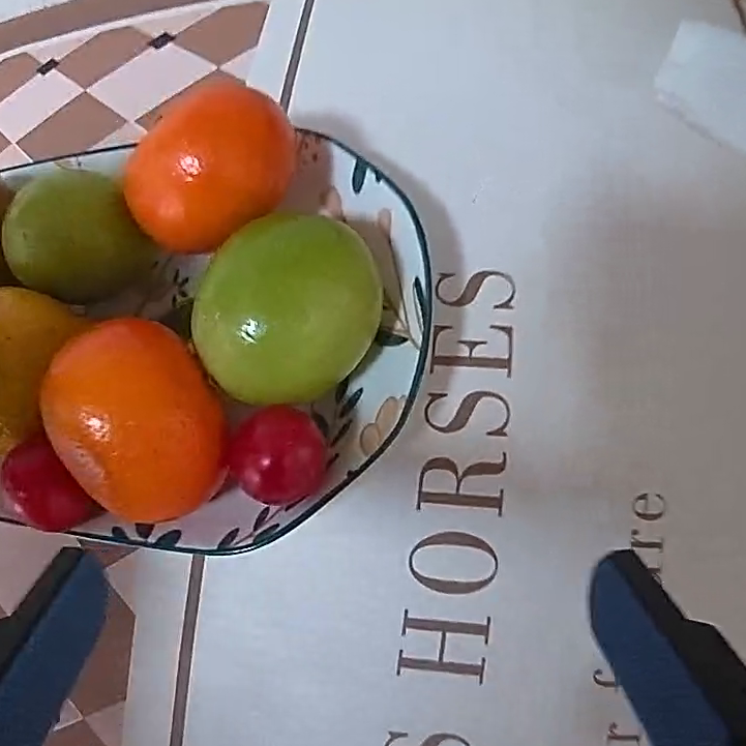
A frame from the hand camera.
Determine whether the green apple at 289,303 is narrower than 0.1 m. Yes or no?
yes
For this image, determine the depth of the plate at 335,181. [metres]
0.225 m
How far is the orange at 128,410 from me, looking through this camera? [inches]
6.6 in
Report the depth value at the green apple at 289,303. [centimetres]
17.6 cm
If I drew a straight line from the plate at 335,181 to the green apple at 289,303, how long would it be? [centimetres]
7.2 cm
